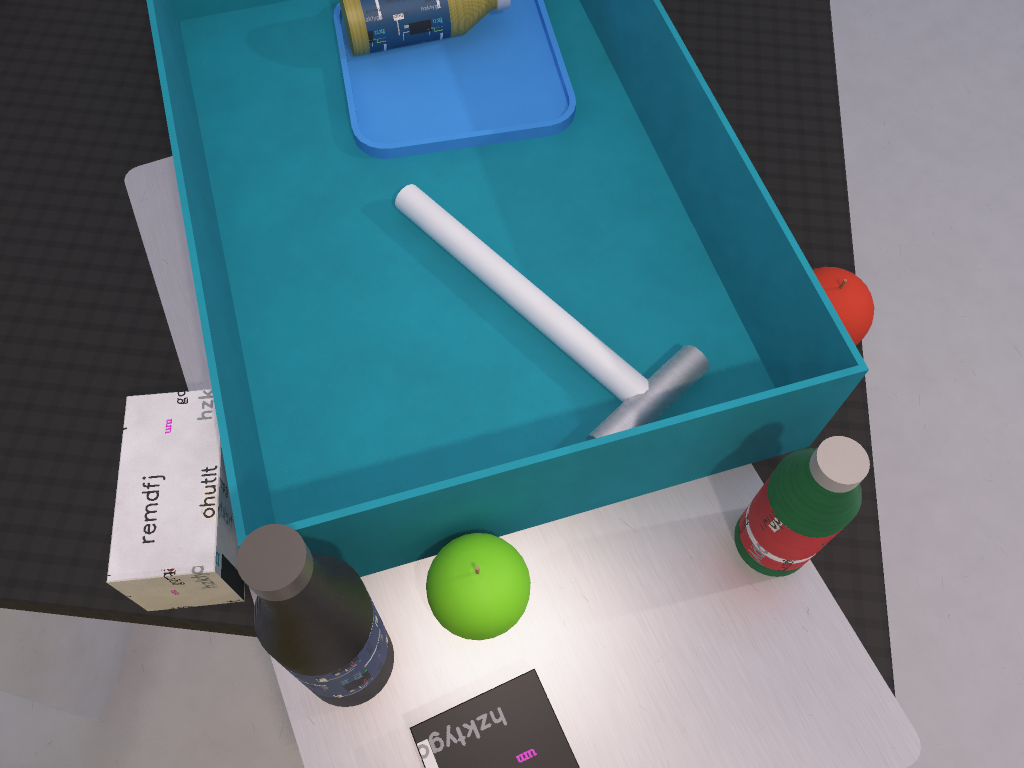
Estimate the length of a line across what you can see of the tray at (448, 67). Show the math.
Physical span ≈ 20.6 cm
Opposite edges: (344, 83), (560, 52)
Span in pixels = √((560 − 344)² + (83 − 52)²) = 218 px
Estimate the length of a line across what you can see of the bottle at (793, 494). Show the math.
Physical span ≈ 5.1 cm
Opposite edges: (772, 473), (834, 535)
Span in pixels = √((834 − 772)² + (535 − 473)²) = 88 px
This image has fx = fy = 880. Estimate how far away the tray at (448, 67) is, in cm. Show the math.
Distance = focal length × physical span / span in pixels = 880 × 20.6 / 218 = 83.2 cm
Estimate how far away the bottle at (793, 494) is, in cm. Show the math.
Distance = focal length × physical span / span in pixels = 880 × 5.1 / 88 = 51.0 cm
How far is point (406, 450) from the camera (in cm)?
65.3
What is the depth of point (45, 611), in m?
0.62
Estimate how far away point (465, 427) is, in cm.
66.3
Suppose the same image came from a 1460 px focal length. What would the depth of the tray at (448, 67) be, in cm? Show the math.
Distance = focal length × physical span / span in pixels = 1460 × 20.6 / 218 = 138.0 cm
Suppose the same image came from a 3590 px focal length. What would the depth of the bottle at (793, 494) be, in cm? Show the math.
Distance = focal length × physical span / span in pixels = 3590 × 5.1 / 88 = 208.1 cm
